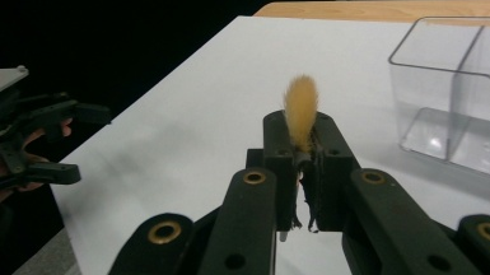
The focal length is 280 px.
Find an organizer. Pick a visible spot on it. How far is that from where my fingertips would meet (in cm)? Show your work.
Where the fingertips would meet: at (291, 138), depth ≈ 11.2 cm
Organizer: at (465, 60), depth ≈ 18.0 cm
Forward = object depth - fingertip depth = 18.0 - 11.2 = 6.8 cm
Right of the fingertips ≈ 12.0 cm
Down from the fingertips ≈ -4.7 cm
Total distance = √(forward² + right² + down²) = √(6.8² + 12.0² + (-4.7)²) = 14.6 cm
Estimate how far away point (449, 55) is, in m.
0.222
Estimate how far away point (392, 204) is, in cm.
6.2
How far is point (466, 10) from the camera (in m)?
0.392
